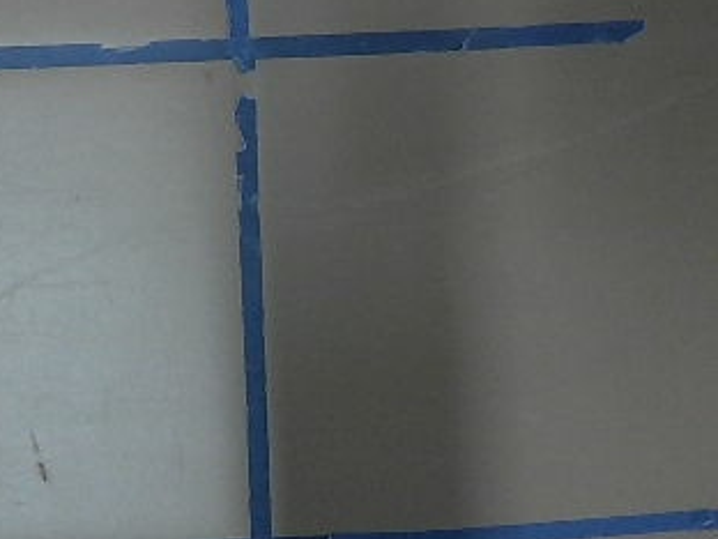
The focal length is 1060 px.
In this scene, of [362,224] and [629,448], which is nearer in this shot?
[362,224]

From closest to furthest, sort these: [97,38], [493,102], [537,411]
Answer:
[97,38], [493,102], [537,411]

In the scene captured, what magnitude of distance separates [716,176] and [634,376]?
0.339ft

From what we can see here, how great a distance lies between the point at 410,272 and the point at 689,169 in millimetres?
140

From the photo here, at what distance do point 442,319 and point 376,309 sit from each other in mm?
32

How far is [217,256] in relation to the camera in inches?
19.46

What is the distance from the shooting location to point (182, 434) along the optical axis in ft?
1.667

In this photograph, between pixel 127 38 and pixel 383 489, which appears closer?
pixel 127 38

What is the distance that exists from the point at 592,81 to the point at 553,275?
9.2 cm

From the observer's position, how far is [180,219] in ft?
1.602

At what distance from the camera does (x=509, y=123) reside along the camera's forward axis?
0.501m

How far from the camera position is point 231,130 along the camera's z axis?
484 mm

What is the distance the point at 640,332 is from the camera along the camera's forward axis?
1.739ft

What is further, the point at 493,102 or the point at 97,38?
the point at 493,102

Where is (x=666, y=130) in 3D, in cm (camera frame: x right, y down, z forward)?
(14.3, -6.6, 51.3)

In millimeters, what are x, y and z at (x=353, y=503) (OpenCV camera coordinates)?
(-3, 113, 527)

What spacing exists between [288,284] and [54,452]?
13.8cm

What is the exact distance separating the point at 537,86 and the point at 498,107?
20 millimetres

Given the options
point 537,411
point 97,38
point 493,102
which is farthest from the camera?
point 537,411

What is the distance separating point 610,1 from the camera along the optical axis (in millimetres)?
497

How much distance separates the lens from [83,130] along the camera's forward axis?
1.555 feet

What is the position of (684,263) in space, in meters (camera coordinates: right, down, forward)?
(0.154, -0.003, 0.526)

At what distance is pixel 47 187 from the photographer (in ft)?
1.564
